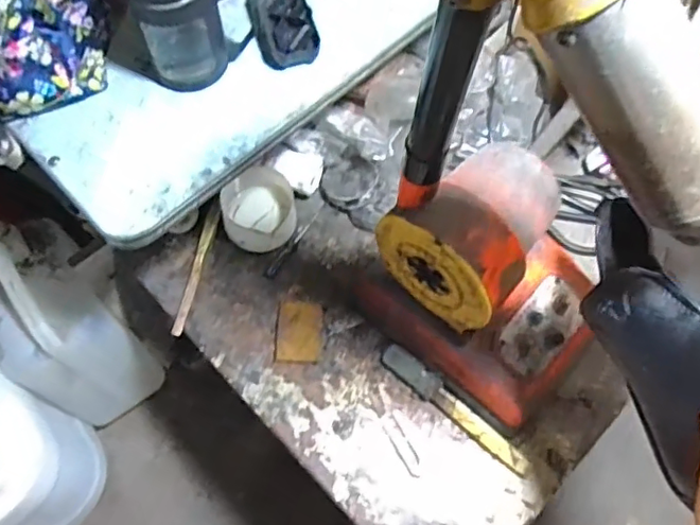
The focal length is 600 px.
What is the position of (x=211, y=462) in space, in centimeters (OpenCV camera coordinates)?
(-22.8, 32.8, 100.2)

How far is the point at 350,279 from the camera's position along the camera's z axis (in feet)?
2.41

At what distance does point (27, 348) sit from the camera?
2.506 ft

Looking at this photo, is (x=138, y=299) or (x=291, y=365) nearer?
(x=291, y=365)

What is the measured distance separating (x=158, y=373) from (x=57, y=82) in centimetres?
55.8

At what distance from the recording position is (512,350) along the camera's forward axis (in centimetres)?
61.4

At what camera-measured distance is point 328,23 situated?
2.034ft

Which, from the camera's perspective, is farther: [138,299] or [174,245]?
[138,299]

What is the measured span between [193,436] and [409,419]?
1.611 feet

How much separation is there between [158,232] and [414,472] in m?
0.36

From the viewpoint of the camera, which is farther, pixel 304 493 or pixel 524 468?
pixel 304 493

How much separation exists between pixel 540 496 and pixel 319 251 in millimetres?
360

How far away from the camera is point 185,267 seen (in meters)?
0.73

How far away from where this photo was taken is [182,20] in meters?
0.55

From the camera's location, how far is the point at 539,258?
0.65 metres

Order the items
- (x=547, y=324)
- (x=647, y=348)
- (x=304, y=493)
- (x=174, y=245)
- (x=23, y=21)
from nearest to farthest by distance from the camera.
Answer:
(x=647, y=348), (x=23, y=21), (x=547, y=324), (x=174, y=245), (x=304, y=493)

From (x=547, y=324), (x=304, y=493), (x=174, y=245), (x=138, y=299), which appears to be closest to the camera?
(x=547, y=324)

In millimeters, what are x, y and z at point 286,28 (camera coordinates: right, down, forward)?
(-66, -246, 622)

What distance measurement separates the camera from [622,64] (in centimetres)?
28.6

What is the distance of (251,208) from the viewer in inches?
29.54

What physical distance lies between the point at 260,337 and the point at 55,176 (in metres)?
0.28

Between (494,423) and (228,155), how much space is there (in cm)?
39.1

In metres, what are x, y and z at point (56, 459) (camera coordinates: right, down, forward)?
(-0.367, 0.246, 0.761)
